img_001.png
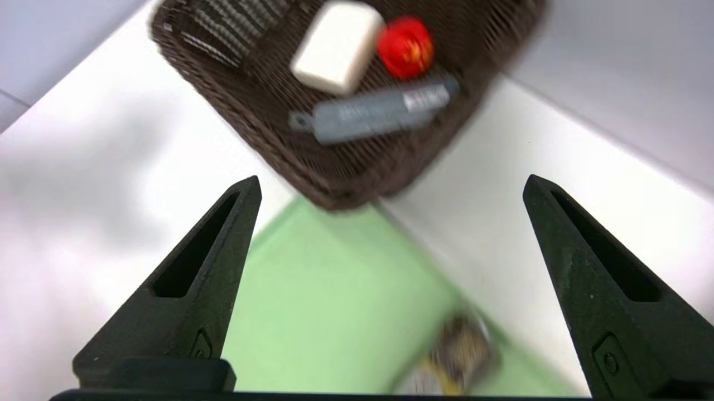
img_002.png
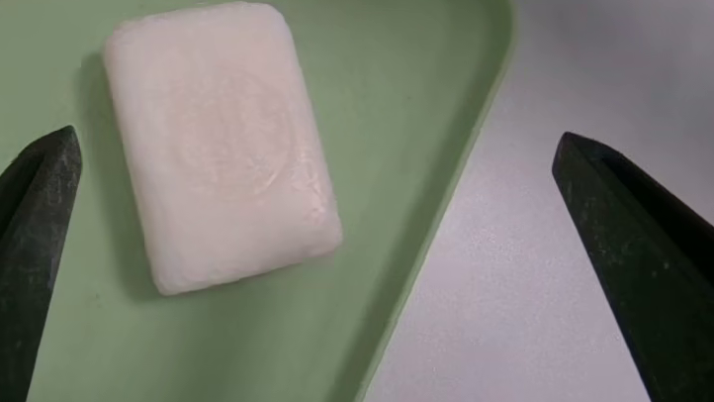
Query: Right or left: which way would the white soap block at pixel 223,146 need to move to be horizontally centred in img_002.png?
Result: right
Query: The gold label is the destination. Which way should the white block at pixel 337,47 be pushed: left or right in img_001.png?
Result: right
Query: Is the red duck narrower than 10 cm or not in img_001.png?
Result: yes
